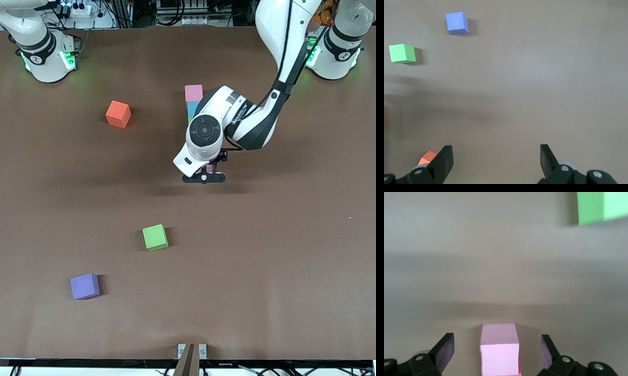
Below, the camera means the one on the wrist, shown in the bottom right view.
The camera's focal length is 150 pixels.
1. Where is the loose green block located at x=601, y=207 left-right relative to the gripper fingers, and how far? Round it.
13 cm to the right
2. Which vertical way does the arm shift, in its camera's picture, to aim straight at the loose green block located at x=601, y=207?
up
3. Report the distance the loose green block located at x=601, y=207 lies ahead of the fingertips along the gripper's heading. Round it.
4 cm
